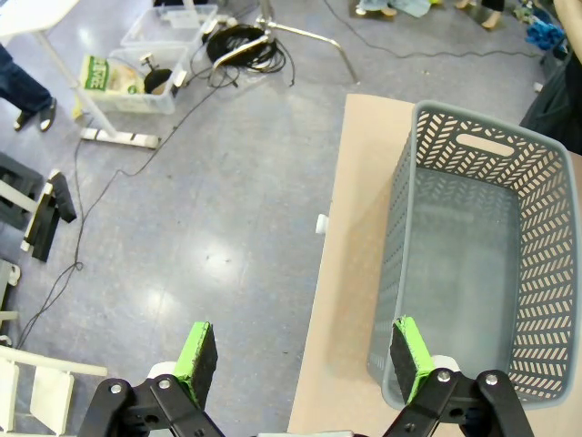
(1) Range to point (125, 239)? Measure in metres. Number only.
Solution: 1.363
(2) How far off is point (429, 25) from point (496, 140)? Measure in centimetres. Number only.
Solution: 189.1
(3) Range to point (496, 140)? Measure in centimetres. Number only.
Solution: 33.4
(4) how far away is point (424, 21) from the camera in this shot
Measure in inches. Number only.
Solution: 67.8
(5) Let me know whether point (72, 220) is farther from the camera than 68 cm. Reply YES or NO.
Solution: YES
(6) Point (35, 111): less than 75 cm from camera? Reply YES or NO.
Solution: NO
